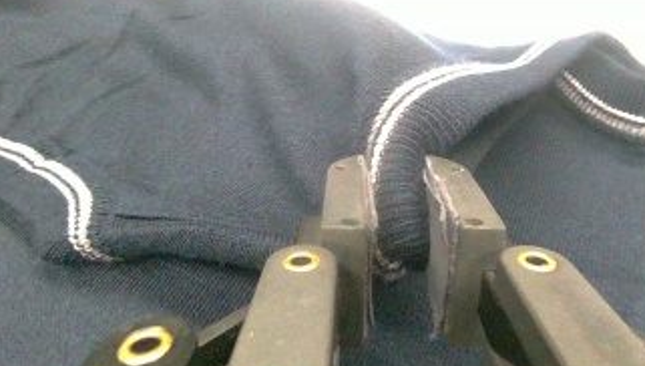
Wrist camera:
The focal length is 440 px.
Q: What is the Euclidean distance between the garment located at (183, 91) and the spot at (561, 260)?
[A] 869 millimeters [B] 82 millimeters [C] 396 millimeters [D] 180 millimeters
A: D
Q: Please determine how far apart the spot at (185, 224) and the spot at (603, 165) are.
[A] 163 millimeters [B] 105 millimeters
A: A
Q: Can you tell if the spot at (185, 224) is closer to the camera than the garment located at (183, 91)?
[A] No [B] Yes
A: B
